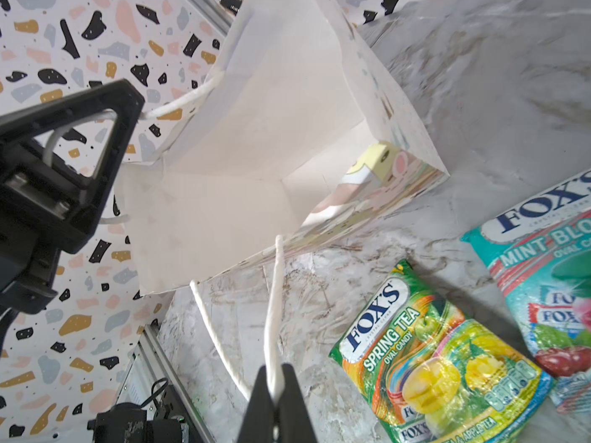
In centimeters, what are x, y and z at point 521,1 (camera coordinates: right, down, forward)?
(26.6, -24.5, 35.1)

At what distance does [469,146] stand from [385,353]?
0.23m

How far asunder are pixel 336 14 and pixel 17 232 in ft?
0.61

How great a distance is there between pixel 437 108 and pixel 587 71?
0.425 feet

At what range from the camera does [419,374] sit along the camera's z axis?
0.26 meters

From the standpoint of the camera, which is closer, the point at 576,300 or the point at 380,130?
the point at 380,130

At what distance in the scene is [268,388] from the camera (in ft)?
0.26

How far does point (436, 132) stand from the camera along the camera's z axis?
1.191 feet

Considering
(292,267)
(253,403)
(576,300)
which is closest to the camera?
(253,403)

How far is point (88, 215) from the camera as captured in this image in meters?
0.15

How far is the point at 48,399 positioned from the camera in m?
0.59

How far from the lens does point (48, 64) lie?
503 millimetres

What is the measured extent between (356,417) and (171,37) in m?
0.76

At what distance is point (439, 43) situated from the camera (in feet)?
1.33

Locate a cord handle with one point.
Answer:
(273, 300)

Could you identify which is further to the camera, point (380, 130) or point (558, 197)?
point (558, 197)

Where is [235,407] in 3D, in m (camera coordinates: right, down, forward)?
(-0.092, 0.261, 0.419)

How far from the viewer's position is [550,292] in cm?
22.3
